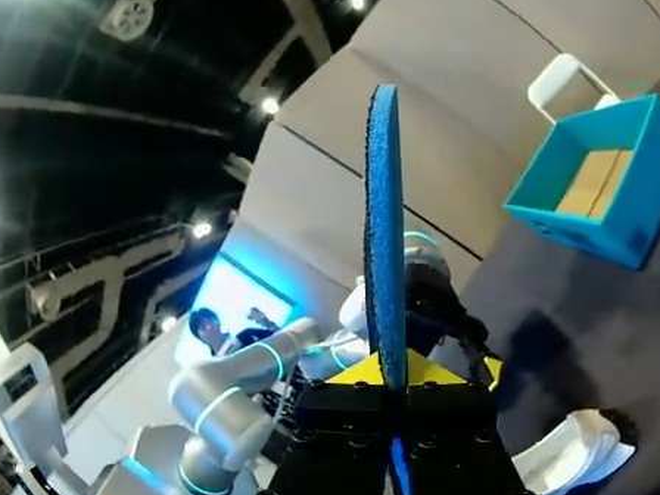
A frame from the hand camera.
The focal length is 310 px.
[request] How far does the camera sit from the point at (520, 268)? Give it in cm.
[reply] 69.3 centimetres
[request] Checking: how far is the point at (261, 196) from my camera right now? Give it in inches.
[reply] 78.9 inches
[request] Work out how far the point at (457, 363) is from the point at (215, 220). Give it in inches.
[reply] 221.3 inches
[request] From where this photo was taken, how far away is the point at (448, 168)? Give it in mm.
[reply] 1690 millimetres
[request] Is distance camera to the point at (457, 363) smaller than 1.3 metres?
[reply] yes
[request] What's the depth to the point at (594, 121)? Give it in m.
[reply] 0.470 metres
